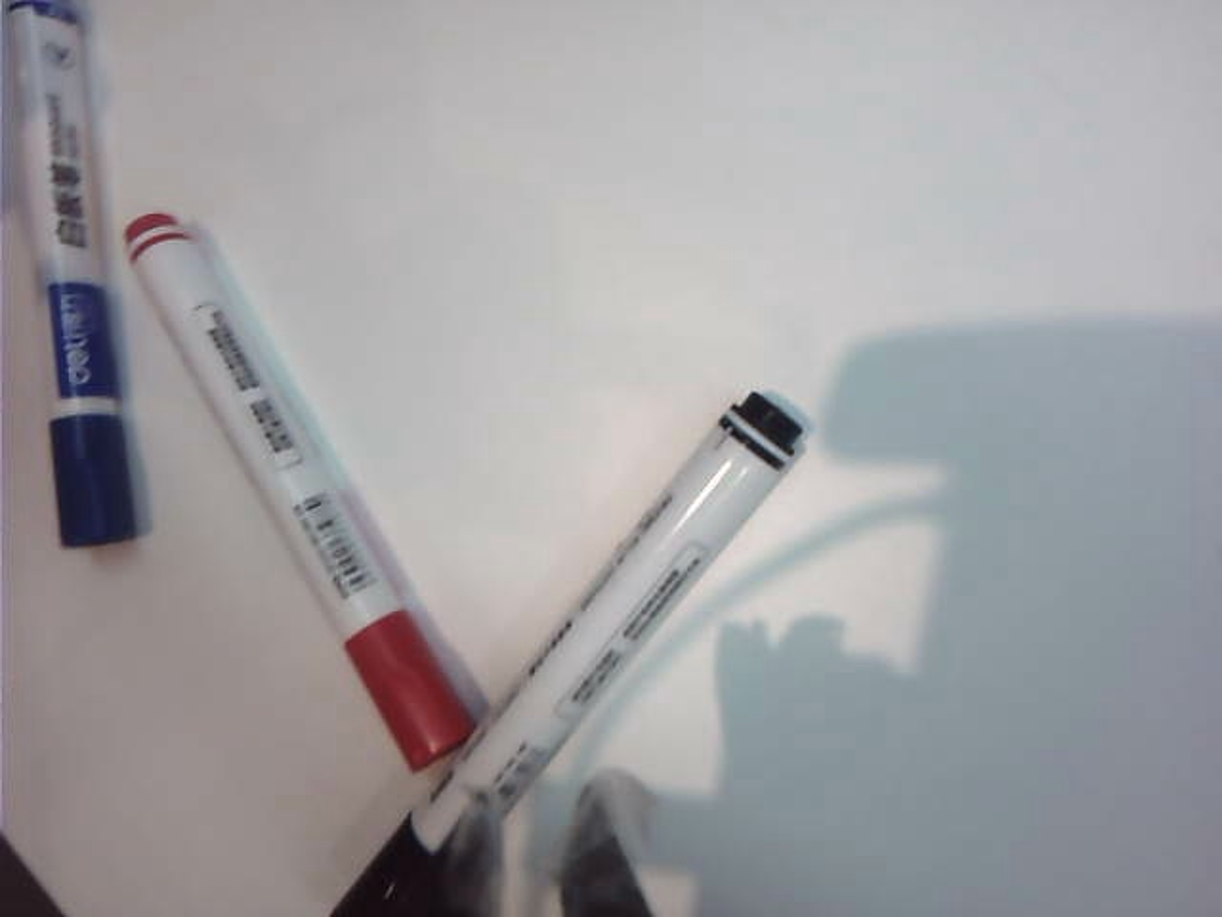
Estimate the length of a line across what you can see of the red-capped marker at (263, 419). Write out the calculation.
Physical size ≈ 14.6 cm
Endpoints: (149, 214), (448, 752)
Size in the image = √((448 - 149)² + (752 - 214)²) = 616 px
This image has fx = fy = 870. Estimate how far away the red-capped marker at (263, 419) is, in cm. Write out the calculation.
Distance = focal length · physical size / size in the image = 870 · 14.6 / 616 = 20.6 cm
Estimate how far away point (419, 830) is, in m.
0.18
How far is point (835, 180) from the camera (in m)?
0.18
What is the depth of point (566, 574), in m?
0.19
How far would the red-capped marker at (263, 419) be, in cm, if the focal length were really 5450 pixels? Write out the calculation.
Distance = focal length · physical size / size in the image = 5450 · 14.6 / 616 = 129.2 cm
